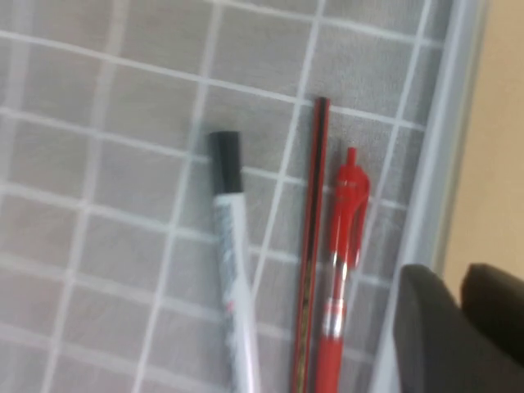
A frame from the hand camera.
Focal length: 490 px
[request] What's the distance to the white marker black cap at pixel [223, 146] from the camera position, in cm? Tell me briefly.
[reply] Maybe 24.0 centimeters.
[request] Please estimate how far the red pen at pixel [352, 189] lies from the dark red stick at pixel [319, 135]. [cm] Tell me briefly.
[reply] I'd say 3.1 centimeters.
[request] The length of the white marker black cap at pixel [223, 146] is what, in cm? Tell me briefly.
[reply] My estimate is 3.0 centimeters.
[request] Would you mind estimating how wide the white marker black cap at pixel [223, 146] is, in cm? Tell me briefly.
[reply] I'd say 1.4 centimeters.
